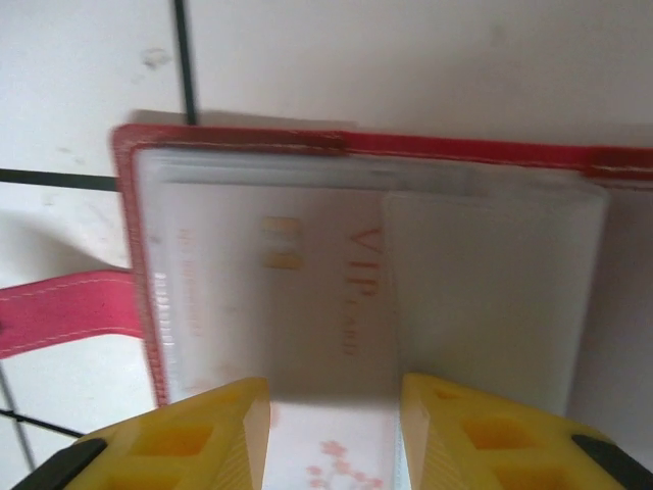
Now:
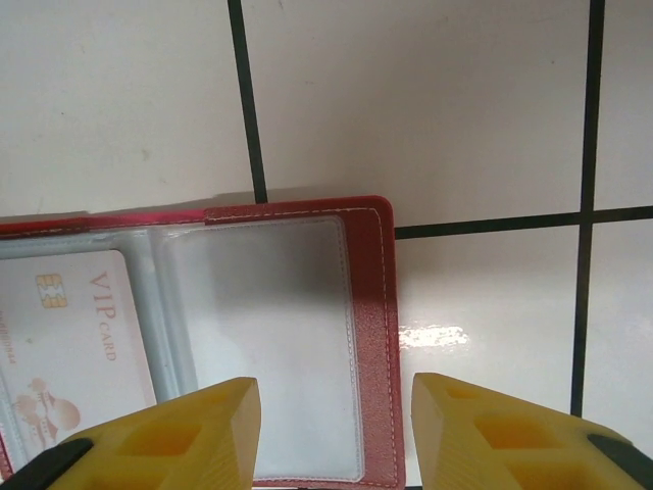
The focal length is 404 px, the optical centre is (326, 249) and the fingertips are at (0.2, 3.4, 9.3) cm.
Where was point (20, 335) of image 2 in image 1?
[217, 300]
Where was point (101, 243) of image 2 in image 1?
[381, 178]
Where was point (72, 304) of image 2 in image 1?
[309, 267]
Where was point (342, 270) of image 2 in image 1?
out of view
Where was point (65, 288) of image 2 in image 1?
[305, 241]
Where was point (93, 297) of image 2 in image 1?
[347, 262]
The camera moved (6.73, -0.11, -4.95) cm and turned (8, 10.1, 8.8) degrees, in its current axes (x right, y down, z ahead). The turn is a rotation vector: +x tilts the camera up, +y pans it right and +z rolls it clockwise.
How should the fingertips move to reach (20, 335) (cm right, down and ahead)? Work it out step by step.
Same point in image 1: (217, 300)
Lens distortion: small
Corrected for the turn = (217, 300) rotated by (-8, -10.1, -8.8) degrees = (146, 388)
Parallax in x = 146 - 20 = 126 px
Pixels from centre = 146 - 326 = -180 px
Depth = (focal length * move right - pixels from centre * move ahead) / parallax = (404 * 6.73 - (-180) * (-4.95)) / 126 = (2718.92 - 891) / 126 = 1827.92 / 126 = 14.5 cm
Right of the camera = (x - centre x) * depth / focal length = (20 - 326) * 14.5 / 404 = -11.0 cm
Down from the camera = (y - centre y) * depth / focal length = (335 - 249) * 14.5 / 404 = 3.1 cm
Offset = (right, down, depth) - fingertips = (-11.0, 3.1, 14.5) - (0.2, 3.4, 9.3) = (-11.2, -0.3, 5.2) cm
Is that point where the fingertips would close? no
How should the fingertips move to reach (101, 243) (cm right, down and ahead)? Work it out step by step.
Same point in image 1: (381, 178)
Lens distortion: small
Corrected for the turn = (381, 178) rotated by (-8, -10.1, -8.8) degrees = (302, 233)
Parallax in x = 302 - 101 = 201 px
Pixels from centre = 302 - 326 = -24 px
Depth = (focal length * move right - pixels from centre * move ahead) / parallax = (404 * 6.73 - (-24) * (-4.95)) / 201 = (2718.92 - 118.8) / 201 = 2600.12 / 201 = 12.9 cm
Right of the camera = (x - centre x) * depth / focal length = (101 - 326) * 12.9 / 404 = -7.2 cm
Down from the camera = (y - centre y) * depth / focal length = (243 - 249) * 12.9 / 404 = -0.2 cm
Offset = (right, down, depth) - fingertips = (-7.2, -0.2, 12.9) - (0.2, 3.4, 9.3) = (-7.4, -3.6, 3.6) cm
Is that point where the fingertips would close? no
